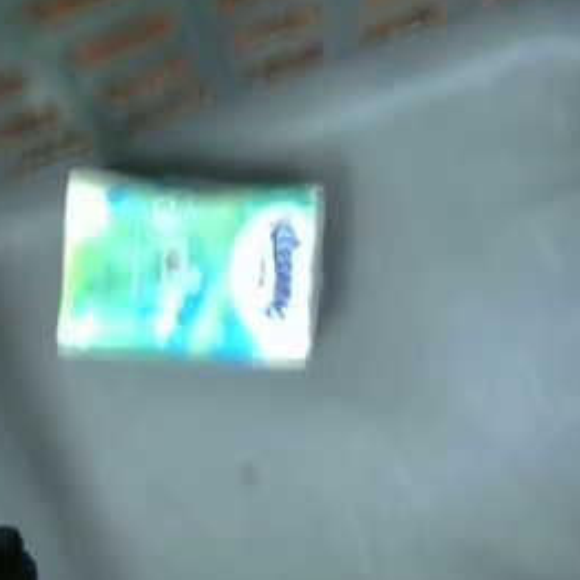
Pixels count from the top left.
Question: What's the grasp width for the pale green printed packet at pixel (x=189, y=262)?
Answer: roughly 0.047 metres

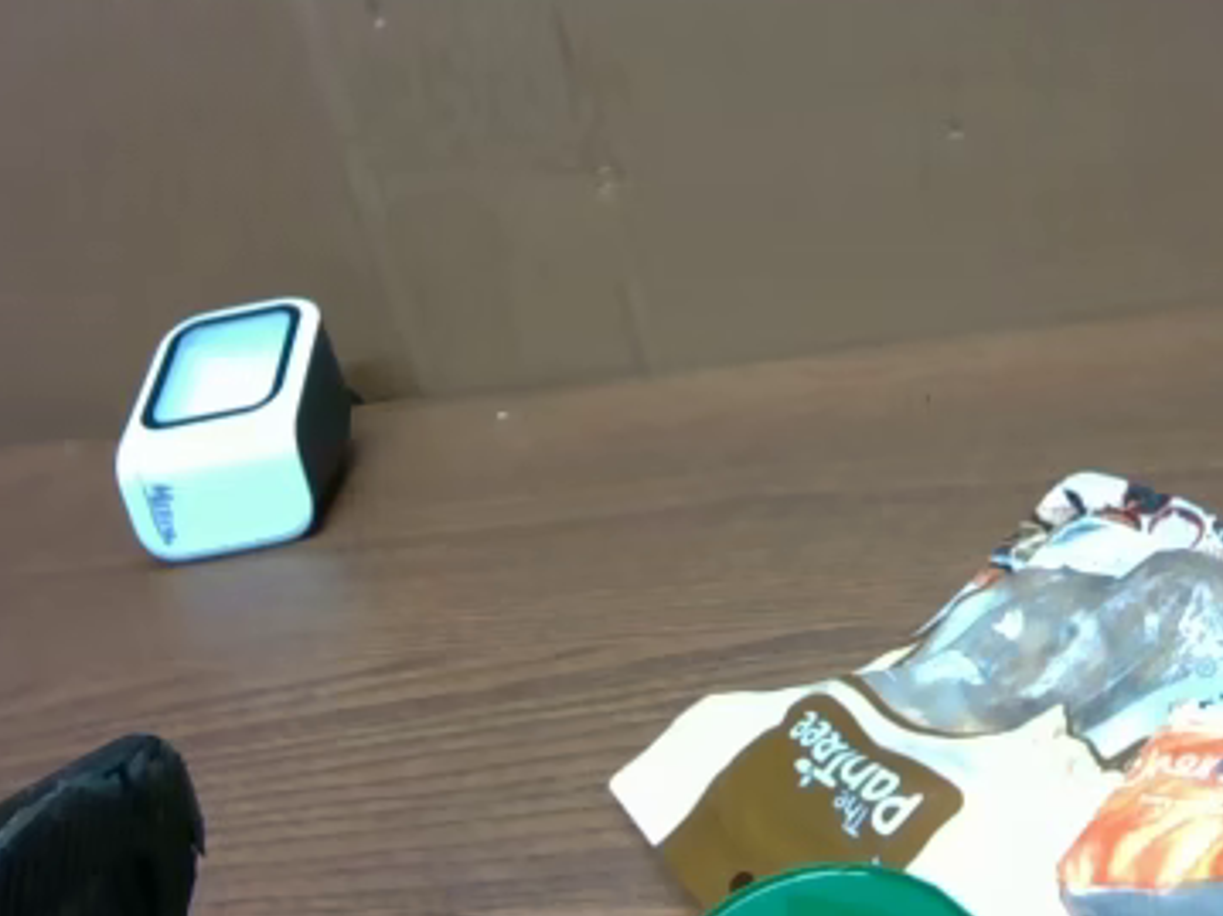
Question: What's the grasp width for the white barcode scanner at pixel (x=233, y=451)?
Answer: roughly 0.115 metres

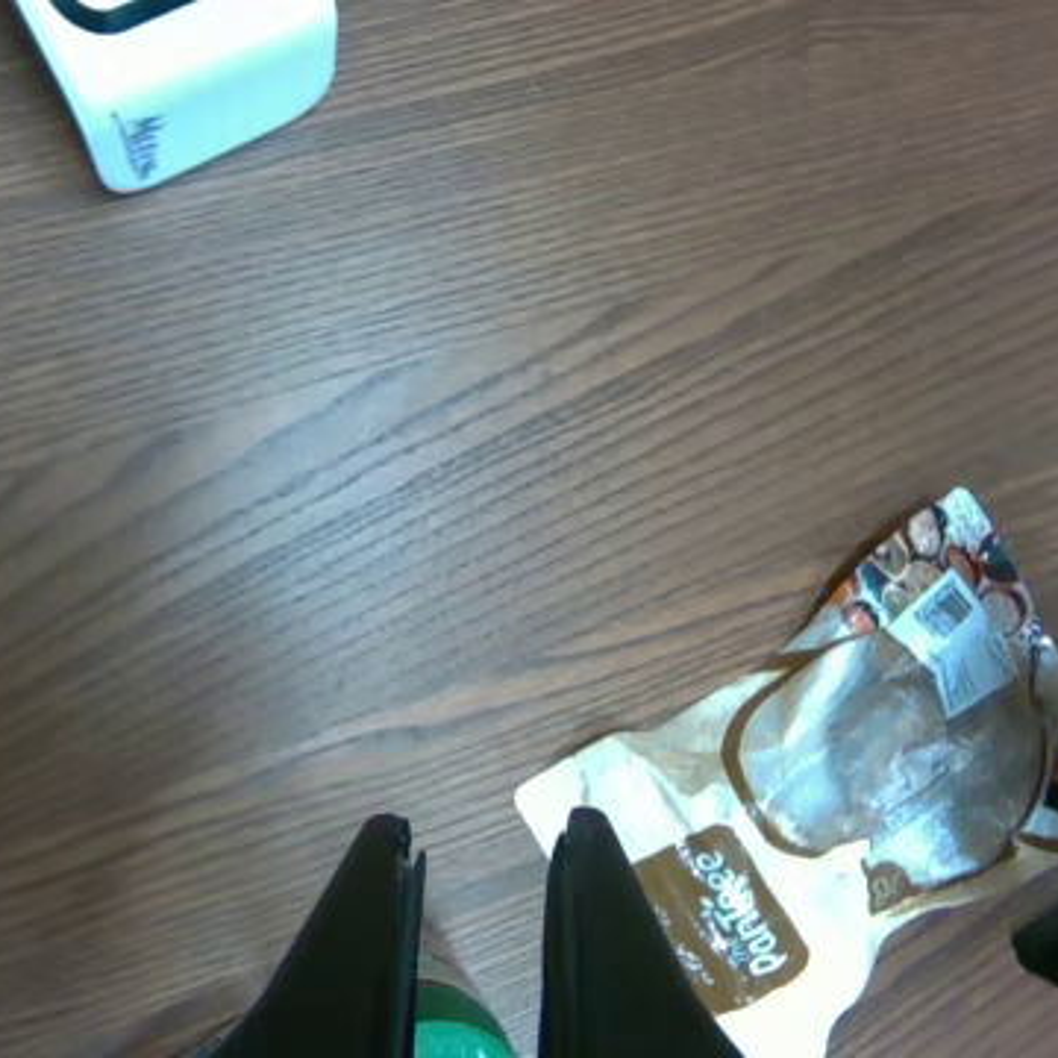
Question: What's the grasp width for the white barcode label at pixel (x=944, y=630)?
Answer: roughly 0.033 metres

